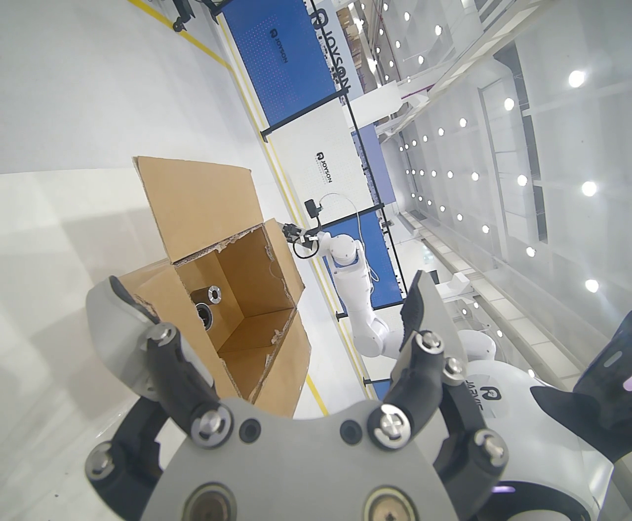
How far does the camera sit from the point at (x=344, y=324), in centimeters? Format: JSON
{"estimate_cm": 388.4}
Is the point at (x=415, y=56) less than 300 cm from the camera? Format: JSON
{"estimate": false}
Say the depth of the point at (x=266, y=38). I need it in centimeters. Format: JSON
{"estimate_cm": 246.9}
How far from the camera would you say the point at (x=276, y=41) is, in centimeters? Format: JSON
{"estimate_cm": 246.5}
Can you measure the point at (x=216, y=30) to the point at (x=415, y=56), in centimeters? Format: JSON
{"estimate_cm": 579.8}
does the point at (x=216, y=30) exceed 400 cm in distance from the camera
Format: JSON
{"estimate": false}
